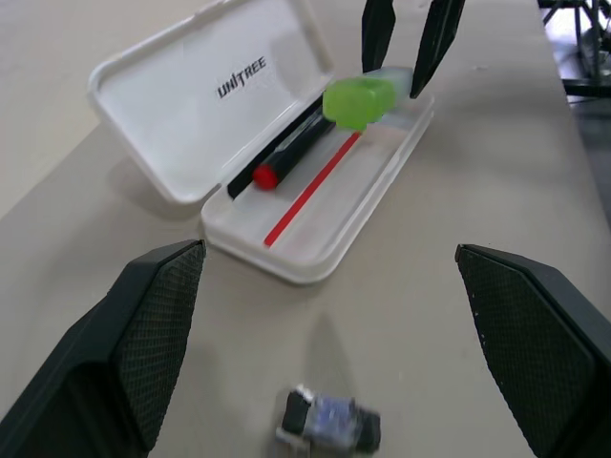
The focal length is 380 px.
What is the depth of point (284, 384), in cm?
16.6
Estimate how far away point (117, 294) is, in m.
0.07
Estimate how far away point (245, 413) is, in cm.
15.9
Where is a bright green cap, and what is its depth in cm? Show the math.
Position in the image: (355, 102)
Endpoints: (323, 103), (395, 103)
Span in the image = 395 - 323 = 72 px
Physical span ≈ 4.0 cm
Depth = focal length · physical span / span in the image = 380 · 4.0 / 72 = 21.1 cm
